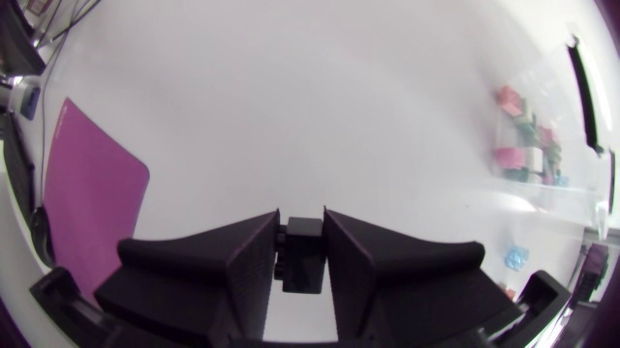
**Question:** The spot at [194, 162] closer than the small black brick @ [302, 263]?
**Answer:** No.

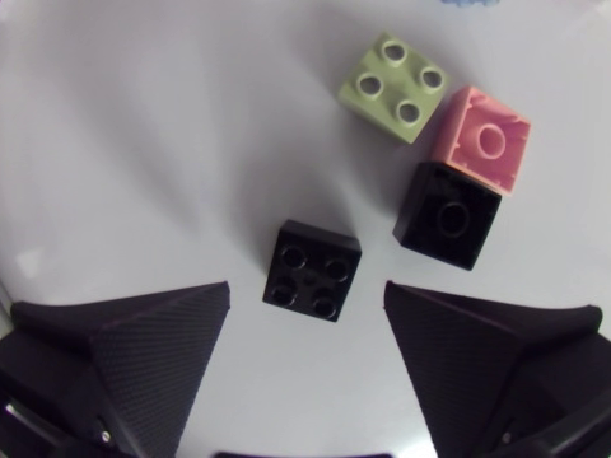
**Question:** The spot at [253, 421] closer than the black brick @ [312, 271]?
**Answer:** No.

